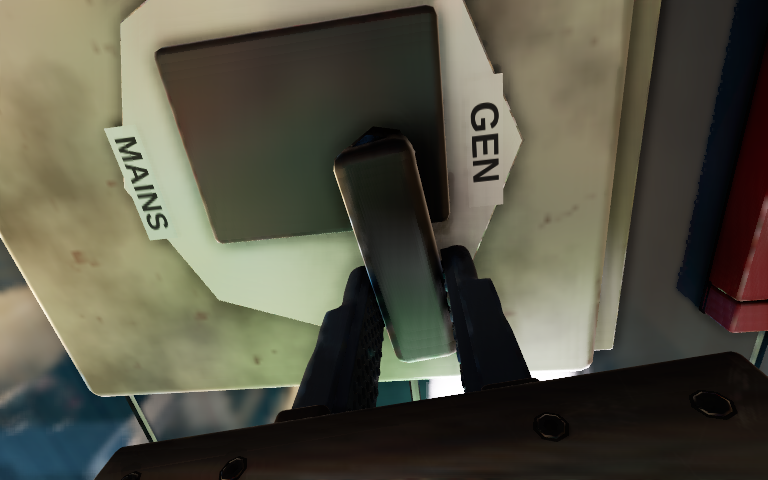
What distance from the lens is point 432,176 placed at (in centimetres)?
14.6

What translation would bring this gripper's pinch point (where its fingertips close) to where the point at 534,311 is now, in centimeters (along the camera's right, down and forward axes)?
(6.0, 1.9, 2.5)

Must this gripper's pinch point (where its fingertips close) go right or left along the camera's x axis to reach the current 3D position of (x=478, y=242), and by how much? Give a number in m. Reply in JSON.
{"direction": "right", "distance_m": 0.030}

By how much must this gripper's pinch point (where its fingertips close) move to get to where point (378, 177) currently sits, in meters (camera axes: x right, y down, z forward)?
(-0.013, -0.034, -0.038)

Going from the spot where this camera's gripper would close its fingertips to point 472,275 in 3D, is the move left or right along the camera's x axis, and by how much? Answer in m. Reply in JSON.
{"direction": "right", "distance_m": 0.018}

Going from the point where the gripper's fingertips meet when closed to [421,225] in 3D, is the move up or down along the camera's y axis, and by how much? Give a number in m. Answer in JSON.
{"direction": "up", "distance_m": 0.020}

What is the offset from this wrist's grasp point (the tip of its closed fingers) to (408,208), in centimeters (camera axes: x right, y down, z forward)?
(-0.4, -2.5, -3.5)

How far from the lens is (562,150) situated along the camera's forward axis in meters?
0.15

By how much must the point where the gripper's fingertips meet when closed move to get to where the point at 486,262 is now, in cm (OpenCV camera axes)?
(3.5, -0.5, 1.6)

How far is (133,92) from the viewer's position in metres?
0.14

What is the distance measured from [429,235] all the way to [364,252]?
0.074 feet

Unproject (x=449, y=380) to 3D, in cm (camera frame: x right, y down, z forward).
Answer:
(4.2, 9.0, 23.6)

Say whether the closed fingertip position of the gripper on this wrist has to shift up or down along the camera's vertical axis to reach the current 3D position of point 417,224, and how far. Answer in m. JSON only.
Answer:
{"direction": "up", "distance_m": 0.020}

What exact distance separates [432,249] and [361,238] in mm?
24

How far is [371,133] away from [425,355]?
0.08m

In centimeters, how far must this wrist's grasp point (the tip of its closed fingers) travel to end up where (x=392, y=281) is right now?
2.5

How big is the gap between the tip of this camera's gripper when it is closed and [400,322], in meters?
0.02

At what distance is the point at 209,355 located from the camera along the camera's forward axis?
0.20 meters

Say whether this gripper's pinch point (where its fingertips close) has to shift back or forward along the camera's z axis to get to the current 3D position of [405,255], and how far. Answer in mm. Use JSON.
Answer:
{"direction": "back", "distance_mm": 28}

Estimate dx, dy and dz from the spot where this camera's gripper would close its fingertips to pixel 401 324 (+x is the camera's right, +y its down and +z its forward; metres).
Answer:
(-0.005, 0.016, -0.017)
